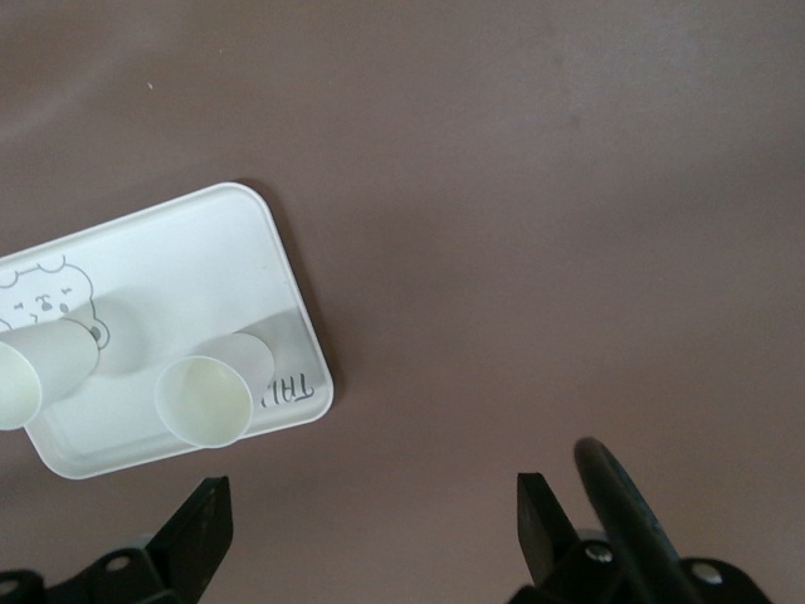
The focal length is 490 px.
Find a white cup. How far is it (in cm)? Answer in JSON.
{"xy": [191, 409], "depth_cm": 38.5}
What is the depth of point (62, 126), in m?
0.40
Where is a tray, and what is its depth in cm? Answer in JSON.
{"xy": [174, 276], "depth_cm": 42.4}
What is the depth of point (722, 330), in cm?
40.8
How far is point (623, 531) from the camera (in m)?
0.11
